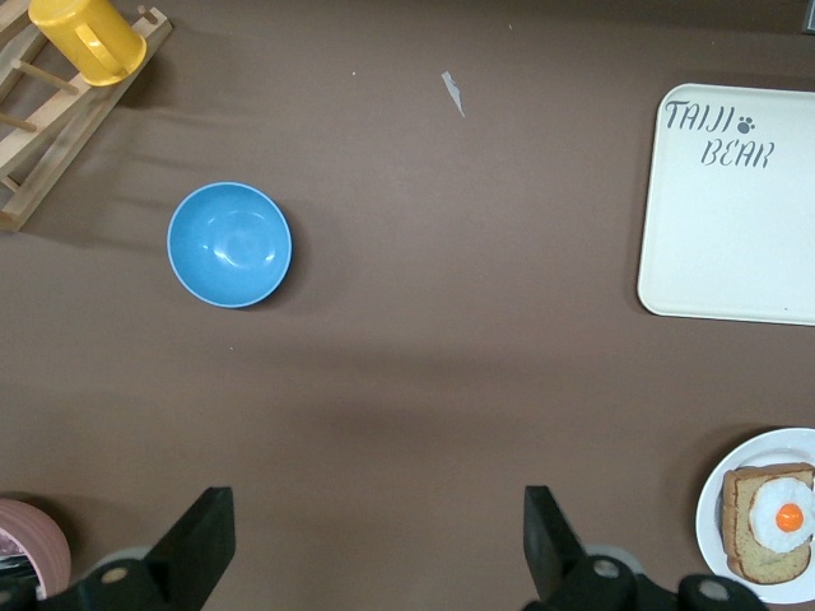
[request] the blue bowl, width
Measure in metres. Reply in plain English.
[reply] The width across the blue bowl works out to 0.131 meters.
[request] Work out how far the egg slice @ (782, 521) is from the white plate @ (787, 444). Measure in metres. Reply in plain English.
[reply] Between the egg slice @ (782, 521) and the white plate @ (787, 444), the distance is 0.088 meters.
[request] Say the depth of the egg slice. Measure in metres. Reply in plain English.
[reply] Looking through the camera, the egg slice is about 0.571 meters away.
